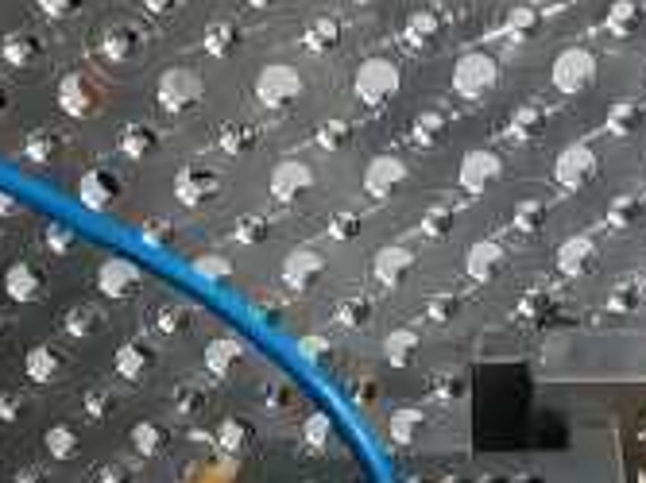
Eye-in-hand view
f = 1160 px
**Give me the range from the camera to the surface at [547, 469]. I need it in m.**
0.113

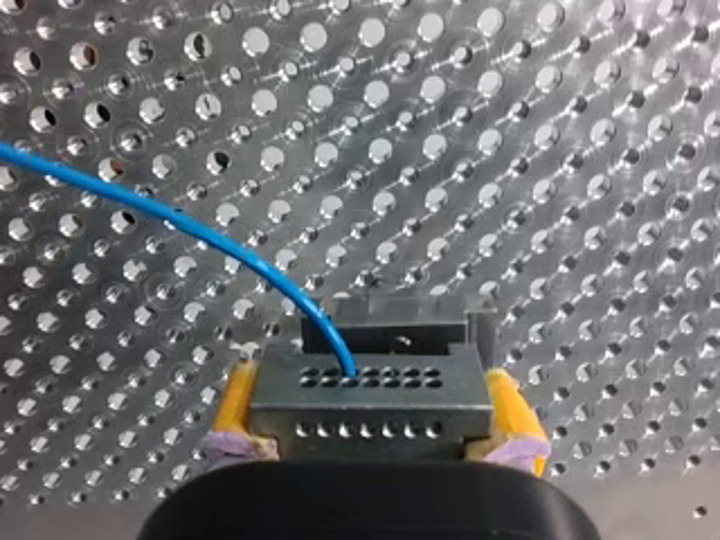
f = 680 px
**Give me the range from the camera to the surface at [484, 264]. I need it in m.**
0.271

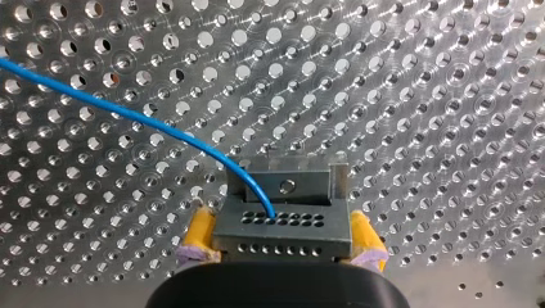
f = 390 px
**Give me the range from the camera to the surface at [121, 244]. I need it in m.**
0.292

